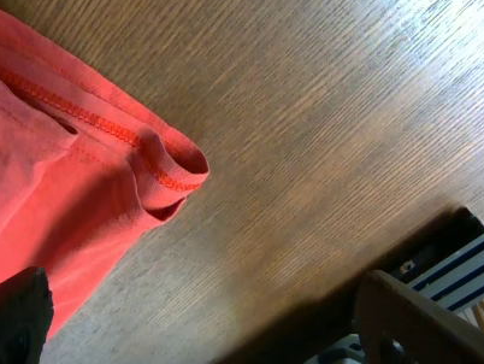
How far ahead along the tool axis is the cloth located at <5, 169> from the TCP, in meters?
0.092 meters
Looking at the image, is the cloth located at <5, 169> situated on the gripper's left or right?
left
